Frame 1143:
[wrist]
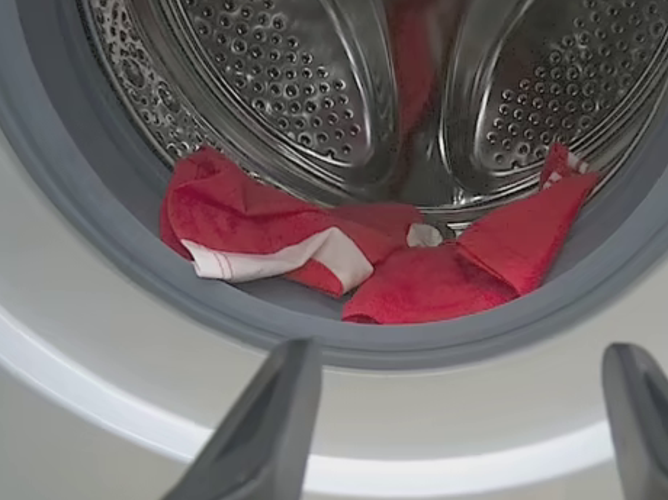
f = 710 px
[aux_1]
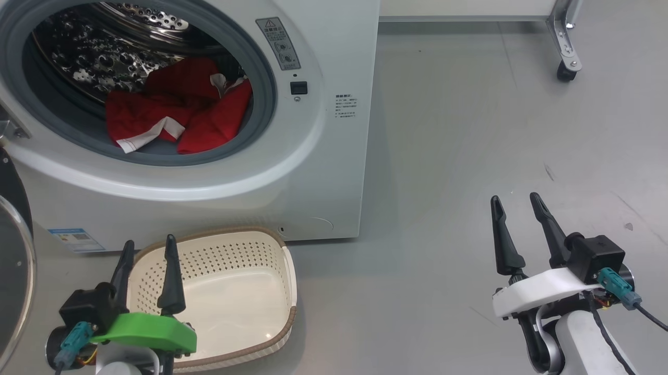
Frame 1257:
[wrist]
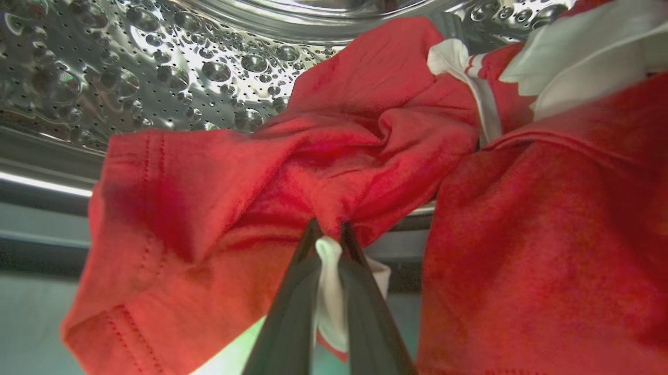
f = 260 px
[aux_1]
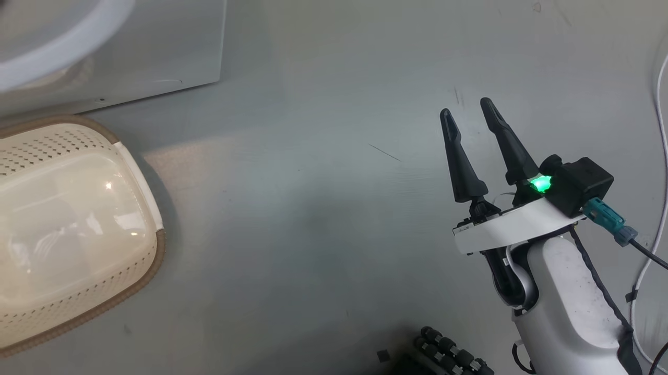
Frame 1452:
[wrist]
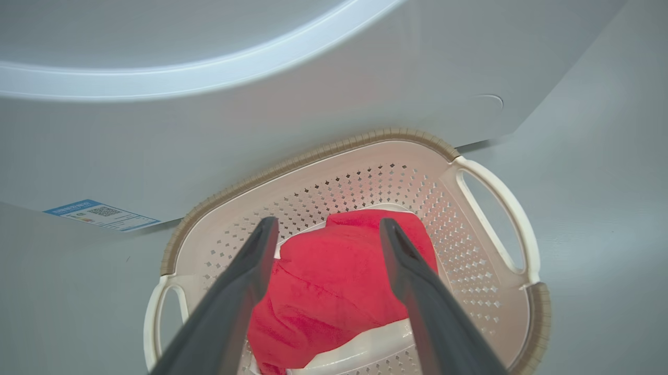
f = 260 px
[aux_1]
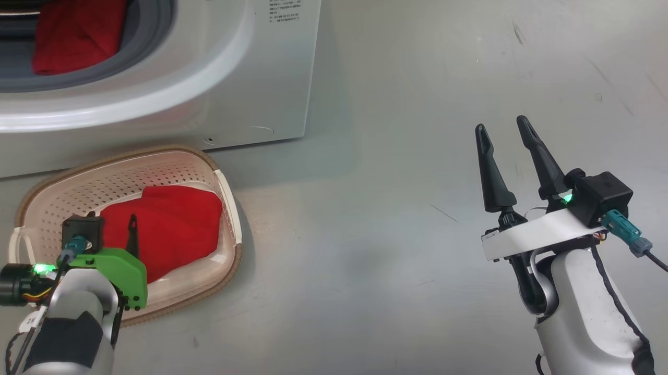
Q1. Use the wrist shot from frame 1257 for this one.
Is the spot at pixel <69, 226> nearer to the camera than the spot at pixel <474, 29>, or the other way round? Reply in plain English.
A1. The spot at pixel <69, 226> is closer to the camera.

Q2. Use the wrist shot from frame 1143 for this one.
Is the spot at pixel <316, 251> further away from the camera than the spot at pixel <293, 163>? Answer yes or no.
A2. No

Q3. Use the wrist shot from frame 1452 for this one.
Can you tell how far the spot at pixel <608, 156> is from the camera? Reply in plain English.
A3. That's 42.5 centimetres.

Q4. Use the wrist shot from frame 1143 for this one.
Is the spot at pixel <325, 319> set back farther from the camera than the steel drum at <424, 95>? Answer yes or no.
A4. No

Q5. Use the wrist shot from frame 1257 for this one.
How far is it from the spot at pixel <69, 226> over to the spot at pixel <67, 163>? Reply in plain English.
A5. 2.6 centimetres

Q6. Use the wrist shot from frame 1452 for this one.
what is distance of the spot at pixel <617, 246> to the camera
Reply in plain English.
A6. The depth is 37.3 centimetres.

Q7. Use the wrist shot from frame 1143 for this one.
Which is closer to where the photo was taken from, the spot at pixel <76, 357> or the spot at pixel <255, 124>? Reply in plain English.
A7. The nearer one is the spot at pixel <76, 357>.

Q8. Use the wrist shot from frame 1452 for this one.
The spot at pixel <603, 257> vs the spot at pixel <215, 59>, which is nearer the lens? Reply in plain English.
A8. The spot at pixel <215, 59> is in front.

